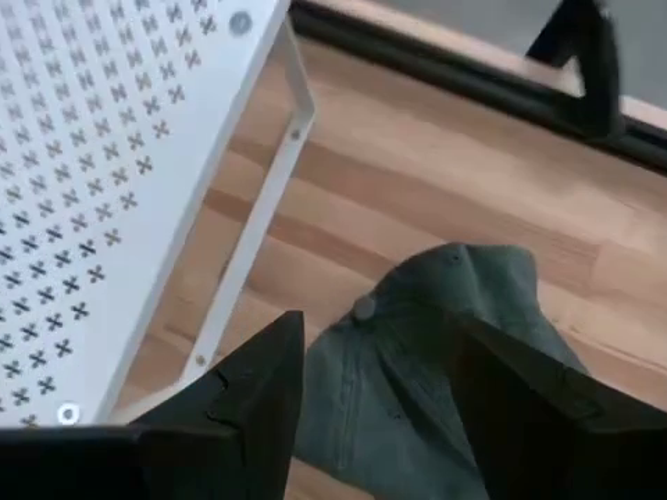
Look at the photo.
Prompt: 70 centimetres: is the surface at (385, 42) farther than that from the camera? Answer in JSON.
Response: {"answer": false}

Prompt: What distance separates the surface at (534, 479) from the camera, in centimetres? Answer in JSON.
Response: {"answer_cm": 6.7}

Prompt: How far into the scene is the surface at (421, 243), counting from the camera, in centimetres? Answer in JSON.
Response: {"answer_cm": 30.4}

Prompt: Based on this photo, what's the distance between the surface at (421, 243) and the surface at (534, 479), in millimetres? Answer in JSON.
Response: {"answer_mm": 242}

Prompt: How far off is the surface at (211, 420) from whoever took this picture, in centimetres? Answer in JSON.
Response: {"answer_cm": 5.8}

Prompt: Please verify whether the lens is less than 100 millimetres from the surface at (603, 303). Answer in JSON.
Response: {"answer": false}

